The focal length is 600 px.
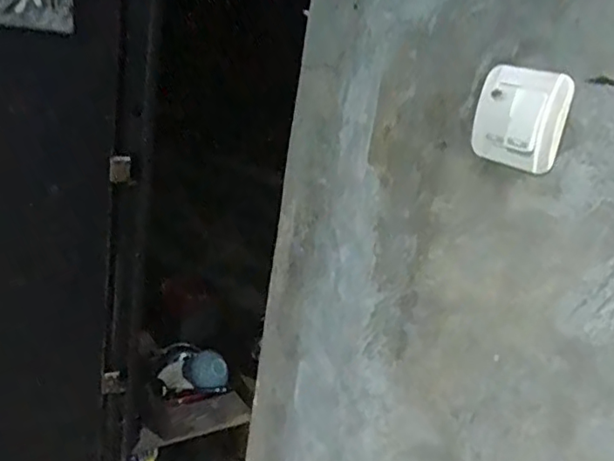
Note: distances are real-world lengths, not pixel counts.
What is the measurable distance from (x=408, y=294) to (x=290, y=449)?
35.9cm

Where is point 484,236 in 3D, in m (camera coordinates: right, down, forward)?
(0.162, 0.005, 0.554)

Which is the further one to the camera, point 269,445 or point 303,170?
point 269,445

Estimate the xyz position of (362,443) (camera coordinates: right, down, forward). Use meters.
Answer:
(0.066, 0.255, 0.718)

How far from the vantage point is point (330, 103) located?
2.462ft

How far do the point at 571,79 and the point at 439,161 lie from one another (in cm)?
15.0

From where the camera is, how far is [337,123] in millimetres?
725

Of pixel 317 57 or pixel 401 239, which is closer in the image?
pixel 401 239

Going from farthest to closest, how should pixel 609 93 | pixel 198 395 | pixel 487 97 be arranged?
1. pixel 198 395
2. pixel 487 97
3. pixel 609 93

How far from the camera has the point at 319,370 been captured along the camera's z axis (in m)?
0.784

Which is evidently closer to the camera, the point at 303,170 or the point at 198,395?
the point at 303,170

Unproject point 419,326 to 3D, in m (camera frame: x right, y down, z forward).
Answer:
(0.118, 0.100, 0.629)

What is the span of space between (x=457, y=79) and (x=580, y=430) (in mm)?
325

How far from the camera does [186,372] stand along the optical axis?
7.984ft

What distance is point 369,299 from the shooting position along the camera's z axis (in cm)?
69.7

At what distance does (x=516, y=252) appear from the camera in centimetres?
52.7

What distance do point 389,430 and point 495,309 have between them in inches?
8.27

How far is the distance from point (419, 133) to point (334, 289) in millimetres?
232

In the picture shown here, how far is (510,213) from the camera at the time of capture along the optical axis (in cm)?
53.1

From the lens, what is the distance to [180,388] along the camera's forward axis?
2414mm

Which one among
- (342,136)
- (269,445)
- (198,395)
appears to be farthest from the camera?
(198,395)

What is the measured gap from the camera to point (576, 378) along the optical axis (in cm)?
48.7

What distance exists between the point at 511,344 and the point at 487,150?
0.173m
